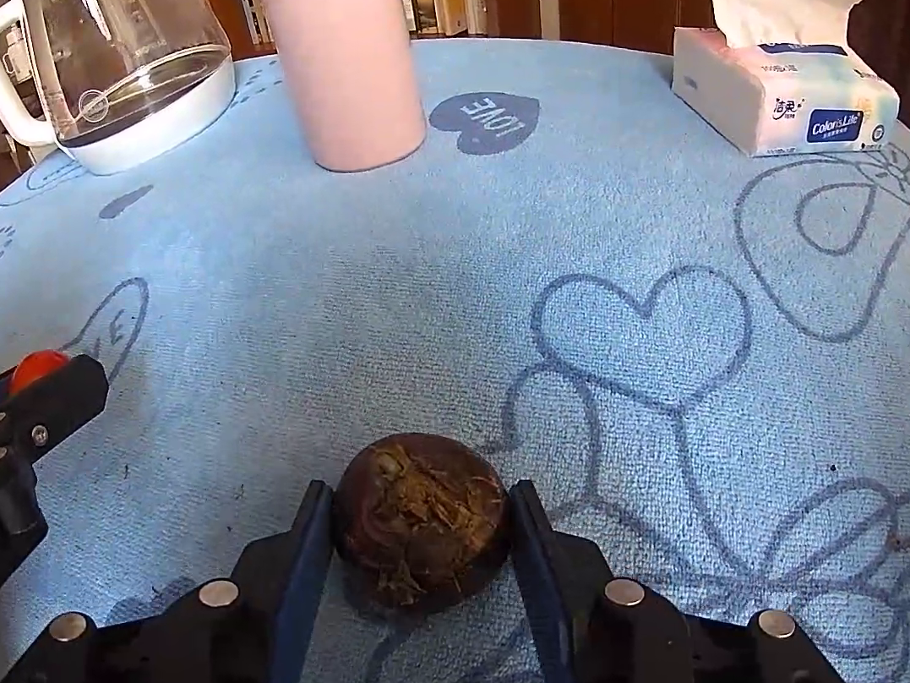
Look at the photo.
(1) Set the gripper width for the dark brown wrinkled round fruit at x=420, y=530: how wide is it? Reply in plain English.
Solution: That'd be about 37 mm.
